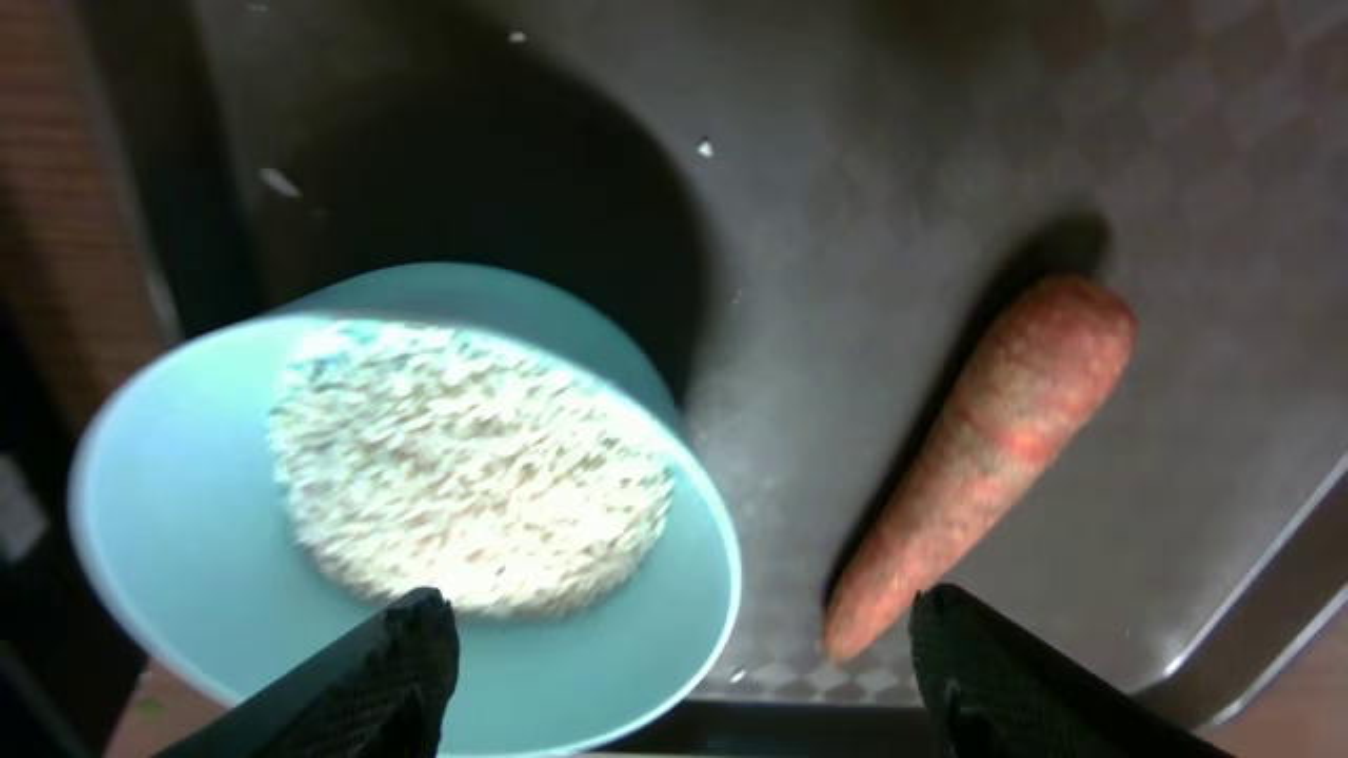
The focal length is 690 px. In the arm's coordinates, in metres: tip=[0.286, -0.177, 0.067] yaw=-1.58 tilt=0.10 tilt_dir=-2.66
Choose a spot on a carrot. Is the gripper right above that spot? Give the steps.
Carrot: at (1037, 380)
Going straight down, the gripper lands at: (661, 372)
Gap right in the image ~ 0.074 m
Gap up in the image ~ 0.009 m
Image right, in the arm's axes = (cos(yaw), sin(yaw)) = (cos(-1.58), sin(-1.58)) = (-0.009, -1.000)
Image up, in the arm's axes = (-sin(yaw), cos(yaw)) = (1.000, -0.009)
Move = gap right * image right + gap up * image up = 0.074 * (-0.009, -1.000) + 0.009 * (1.000, -0.009) = (0.008, -0.074) m
New position = tip + move = (0.286, -0.177) + (0.008, -0.074) = (0.294, -0.251) m
Length of the move = sqrt(0.008**2 + (-0.074)**2) = 0.074 m
Lined up (within 0.02 m)? 0.074 >= 0.02, so no
